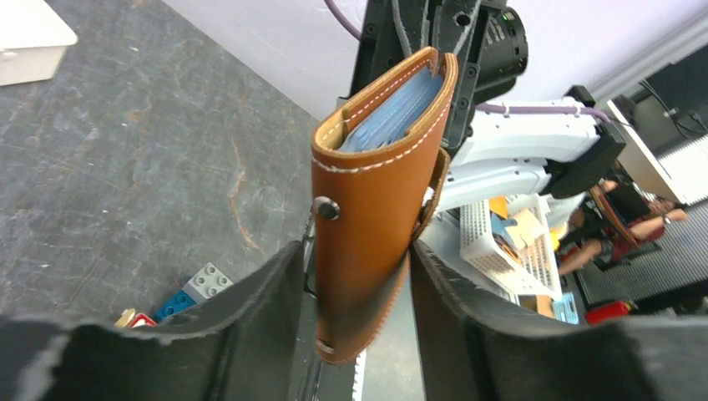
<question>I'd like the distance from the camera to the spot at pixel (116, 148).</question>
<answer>Around 40.6 centimetres.</answer>
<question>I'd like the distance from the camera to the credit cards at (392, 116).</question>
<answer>Around 10.1 centimetres.</answer>
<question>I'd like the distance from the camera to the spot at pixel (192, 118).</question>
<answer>Around 50.4 centimetres.</answer>
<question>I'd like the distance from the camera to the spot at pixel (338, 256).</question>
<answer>Around 11.0 centimetres.</answer>
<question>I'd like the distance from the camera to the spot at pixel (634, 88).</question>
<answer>Around 77.0 centimetres.</answer>
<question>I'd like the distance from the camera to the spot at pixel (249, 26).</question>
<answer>Around 64.1 centimetres.</answer>
